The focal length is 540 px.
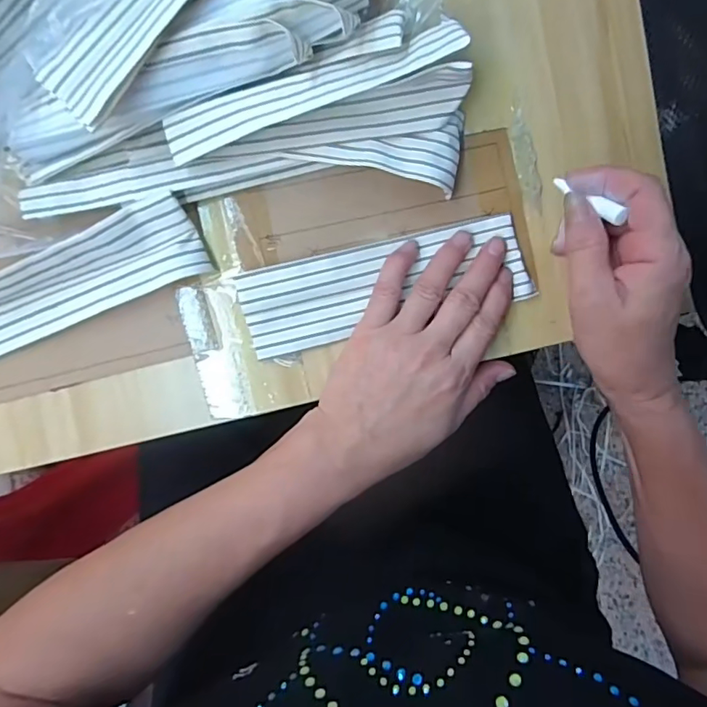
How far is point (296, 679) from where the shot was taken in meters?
0.23

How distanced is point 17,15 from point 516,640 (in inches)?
15.58

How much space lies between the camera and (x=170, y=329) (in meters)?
0.35

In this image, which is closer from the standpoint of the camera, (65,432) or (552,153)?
(552,153)

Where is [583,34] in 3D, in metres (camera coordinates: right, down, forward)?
(0.145, -0.200, 0.307)

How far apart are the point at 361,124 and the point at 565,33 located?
0.14 meters

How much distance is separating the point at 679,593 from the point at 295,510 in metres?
0.23

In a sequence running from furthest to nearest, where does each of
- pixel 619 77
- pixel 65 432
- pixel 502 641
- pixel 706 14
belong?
pixel 65 432 > pixel 619 77 > pixel 706 14 > pixel 502 641

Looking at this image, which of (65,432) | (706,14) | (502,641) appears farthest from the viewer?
(65,432)

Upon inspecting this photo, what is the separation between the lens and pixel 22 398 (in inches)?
13.94

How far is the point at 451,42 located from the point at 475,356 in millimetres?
168

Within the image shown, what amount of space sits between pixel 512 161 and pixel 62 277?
27.3 centimetres

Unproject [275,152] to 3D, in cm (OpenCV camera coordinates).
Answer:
(-4.0, -11.5, 31.0)

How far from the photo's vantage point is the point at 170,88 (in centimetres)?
29.6

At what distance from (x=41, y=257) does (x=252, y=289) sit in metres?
0.11

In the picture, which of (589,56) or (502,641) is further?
(589,56)

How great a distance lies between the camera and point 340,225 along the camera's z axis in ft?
1.09

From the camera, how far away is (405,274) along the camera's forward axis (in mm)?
319

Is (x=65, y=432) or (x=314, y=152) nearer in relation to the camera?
(x=314, y=152)

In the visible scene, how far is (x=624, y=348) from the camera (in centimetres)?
25.1

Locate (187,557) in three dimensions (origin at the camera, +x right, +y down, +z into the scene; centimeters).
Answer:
(-8.0, 10.3, 29.6)

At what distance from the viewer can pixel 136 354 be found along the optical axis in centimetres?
34.9

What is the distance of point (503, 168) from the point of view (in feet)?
1.04
